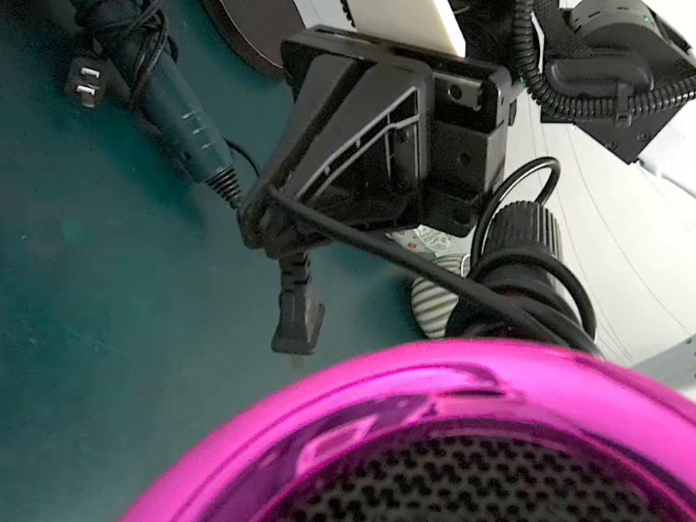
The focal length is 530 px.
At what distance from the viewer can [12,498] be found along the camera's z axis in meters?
0.295

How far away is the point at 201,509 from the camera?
75 millimetres

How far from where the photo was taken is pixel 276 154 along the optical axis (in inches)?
7.21

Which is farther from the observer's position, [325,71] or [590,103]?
[590,103]

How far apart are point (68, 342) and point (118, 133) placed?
142mm

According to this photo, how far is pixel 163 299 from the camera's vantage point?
1.279ft

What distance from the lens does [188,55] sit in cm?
48.3

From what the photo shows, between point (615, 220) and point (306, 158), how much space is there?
1.977ft

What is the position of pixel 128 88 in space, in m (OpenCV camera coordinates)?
(-0.139, -0.107, 0.399)

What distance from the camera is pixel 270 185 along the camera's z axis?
0.177m

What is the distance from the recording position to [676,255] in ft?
2.097

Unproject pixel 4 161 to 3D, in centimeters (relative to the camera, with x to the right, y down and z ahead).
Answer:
(-18.1, -5.0, 34.6)

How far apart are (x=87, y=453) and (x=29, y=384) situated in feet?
0.147

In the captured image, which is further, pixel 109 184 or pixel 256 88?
pixel 256 88

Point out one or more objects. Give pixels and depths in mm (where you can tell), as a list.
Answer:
- ring [218, 472]
- plug [300, 315]: 206 mm

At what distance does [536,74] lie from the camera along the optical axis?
0.788ft

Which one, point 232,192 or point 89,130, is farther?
point 232,192

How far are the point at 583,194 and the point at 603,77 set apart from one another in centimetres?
45.7
